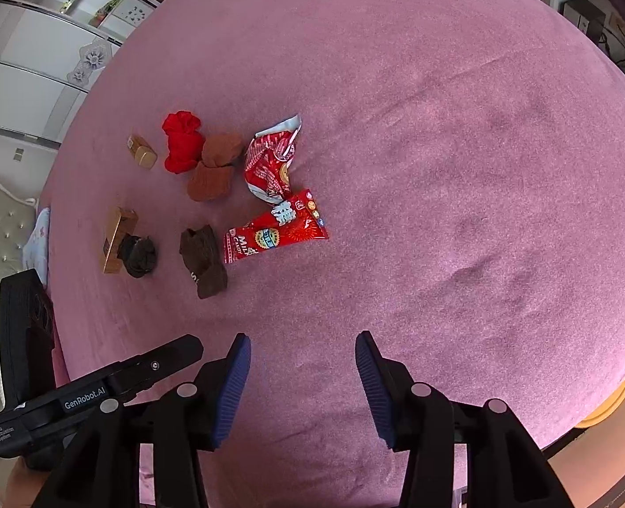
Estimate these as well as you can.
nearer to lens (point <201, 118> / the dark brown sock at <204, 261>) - the dark brown sock at <204, 261>
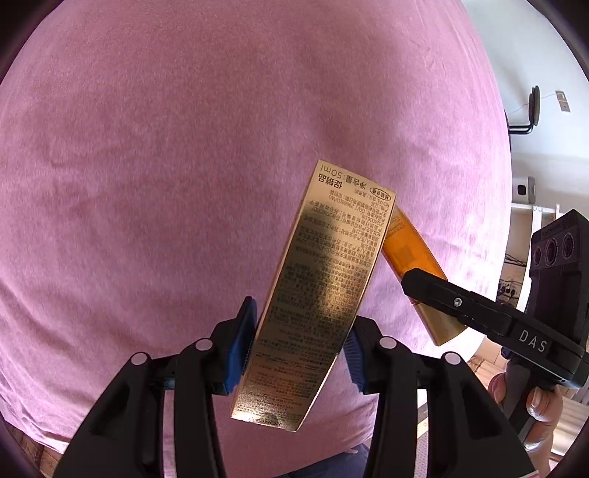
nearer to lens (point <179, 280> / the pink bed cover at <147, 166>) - the pink bed cover at <147, 166>
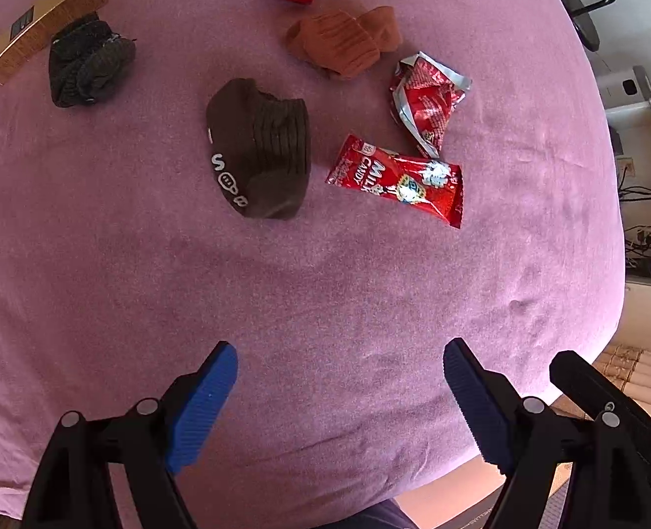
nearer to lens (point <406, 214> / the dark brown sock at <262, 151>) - the dark brown sock at <262, 151>
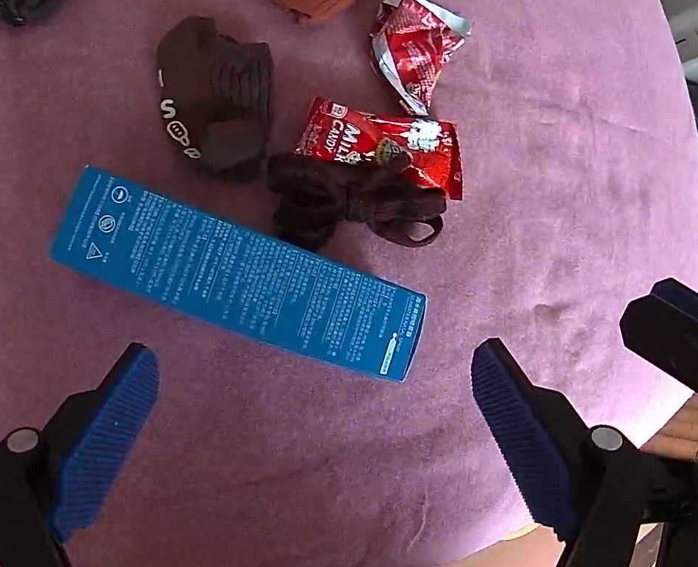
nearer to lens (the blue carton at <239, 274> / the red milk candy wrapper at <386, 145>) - the blue carton
